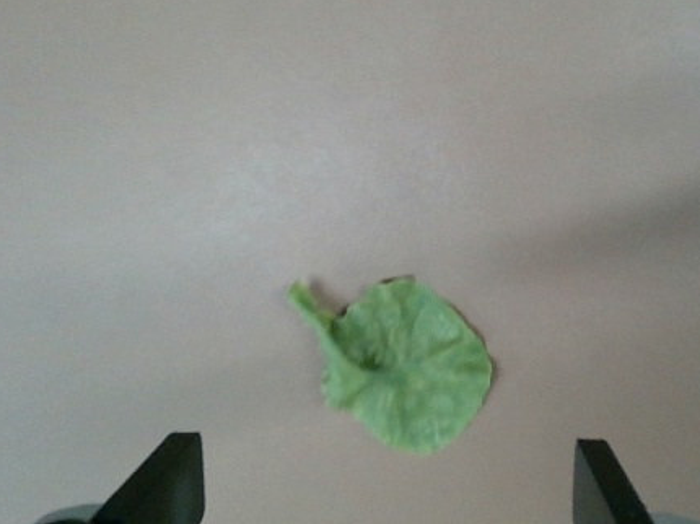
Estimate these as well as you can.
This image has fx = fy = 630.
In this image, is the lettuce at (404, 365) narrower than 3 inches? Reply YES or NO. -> NO
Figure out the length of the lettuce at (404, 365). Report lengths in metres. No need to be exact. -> That's around 0.15 metres.
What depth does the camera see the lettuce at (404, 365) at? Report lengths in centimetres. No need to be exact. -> Maybe 41 centimetres.
